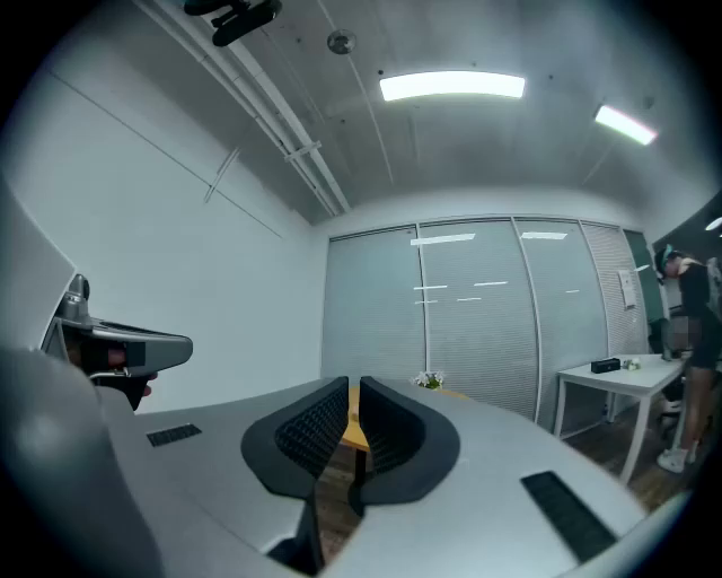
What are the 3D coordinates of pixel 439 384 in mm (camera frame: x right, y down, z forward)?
(553, 647, 1030)

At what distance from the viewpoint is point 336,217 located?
2.067 metres

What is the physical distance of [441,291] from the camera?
151.2 cm

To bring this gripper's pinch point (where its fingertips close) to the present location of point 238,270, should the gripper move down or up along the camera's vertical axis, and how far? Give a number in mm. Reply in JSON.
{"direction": "up", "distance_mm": 201}

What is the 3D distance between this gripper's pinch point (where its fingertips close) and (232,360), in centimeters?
128.5

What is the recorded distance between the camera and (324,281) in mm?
1894

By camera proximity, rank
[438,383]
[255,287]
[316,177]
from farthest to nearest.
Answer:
[316,177]
[255,287]
[438,383]

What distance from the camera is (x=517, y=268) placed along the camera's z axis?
1.312m

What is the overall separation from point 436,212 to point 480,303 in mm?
1051

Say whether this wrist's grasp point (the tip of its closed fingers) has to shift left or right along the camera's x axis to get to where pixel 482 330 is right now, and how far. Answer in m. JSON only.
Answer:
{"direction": "right", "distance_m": 1.105}

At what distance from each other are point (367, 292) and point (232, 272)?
3.957 feet

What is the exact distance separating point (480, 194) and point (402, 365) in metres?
2.041

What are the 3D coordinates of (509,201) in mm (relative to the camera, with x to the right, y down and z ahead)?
(1706, -1015, 1437)

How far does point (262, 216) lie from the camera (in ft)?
4.250

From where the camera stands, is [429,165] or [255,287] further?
[429,165]

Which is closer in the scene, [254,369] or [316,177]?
[254,369]

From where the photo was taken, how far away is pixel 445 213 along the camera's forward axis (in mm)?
1649

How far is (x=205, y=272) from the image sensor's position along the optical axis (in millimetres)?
835

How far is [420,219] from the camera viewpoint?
1715 millimetres

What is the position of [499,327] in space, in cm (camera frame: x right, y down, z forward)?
(125.6, 33.4, 126.5)

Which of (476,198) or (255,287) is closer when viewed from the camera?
(255,287)

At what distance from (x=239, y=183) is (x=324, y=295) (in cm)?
133.0

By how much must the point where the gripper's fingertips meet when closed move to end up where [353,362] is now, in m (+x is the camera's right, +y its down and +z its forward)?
(-0.048, 0.658, 1.498)

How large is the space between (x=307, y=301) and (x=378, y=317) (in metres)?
0.823

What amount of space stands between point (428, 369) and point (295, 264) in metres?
1.668

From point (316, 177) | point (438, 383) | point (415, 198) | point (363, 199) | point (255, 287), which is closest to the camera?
point (438, 383)

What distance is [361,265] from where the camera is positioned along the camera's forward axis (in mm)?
1834
